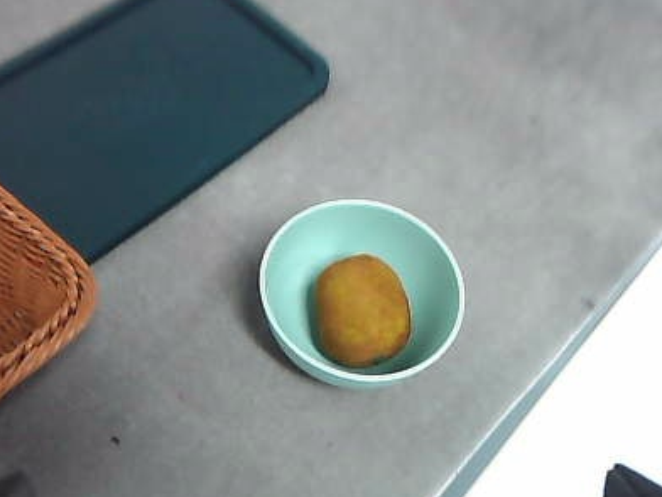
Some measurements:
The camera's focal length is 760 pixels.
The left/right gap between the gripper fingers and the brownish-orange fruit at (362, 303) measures 0.8 in right.
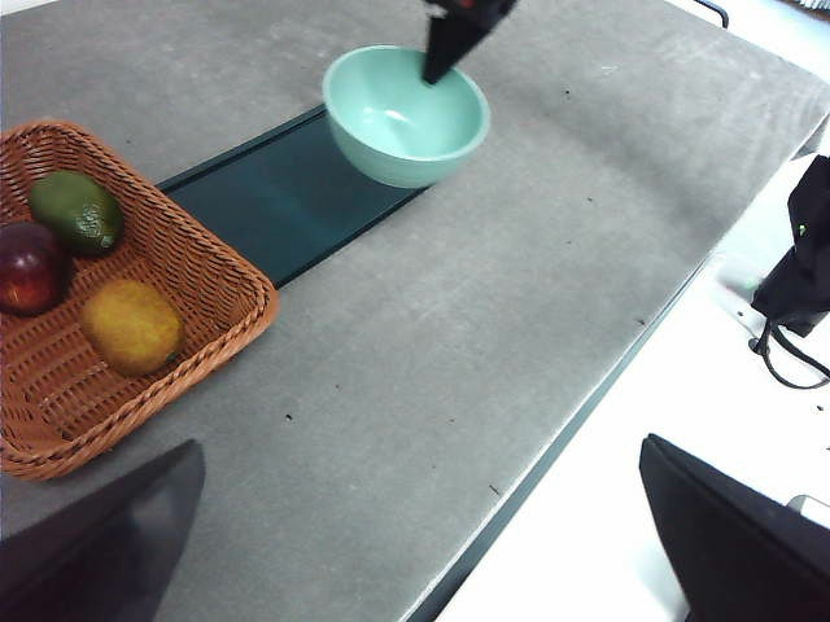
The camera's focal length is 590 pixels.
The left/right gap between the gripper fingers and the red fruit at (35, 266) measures 10.8 in left.
